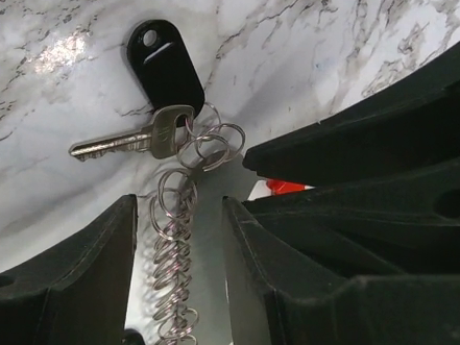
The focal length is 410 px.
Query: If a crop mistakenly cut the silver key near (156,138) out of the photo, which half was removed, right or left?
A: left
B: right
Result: A: left
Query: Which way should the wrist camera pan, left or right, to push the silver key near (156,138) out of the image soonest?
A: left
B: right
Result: B: right
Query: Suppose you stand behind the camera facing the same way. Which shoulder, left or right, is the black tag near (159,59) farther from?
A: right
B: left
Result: A: right
